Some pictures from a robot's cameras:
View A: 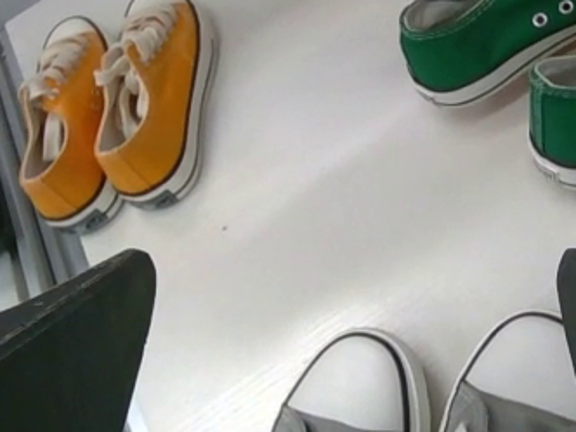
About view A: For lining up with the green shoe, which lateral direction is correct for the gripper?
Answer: right
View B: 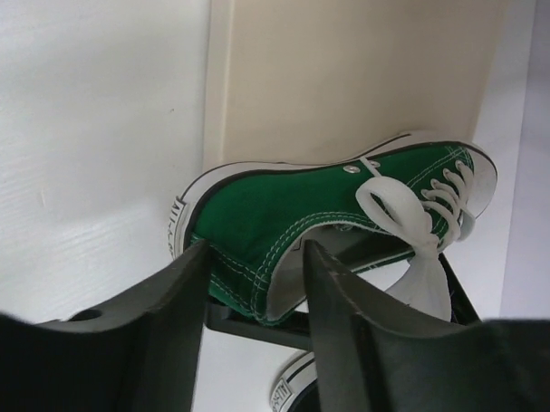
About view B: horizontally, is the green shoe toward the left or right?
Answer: right
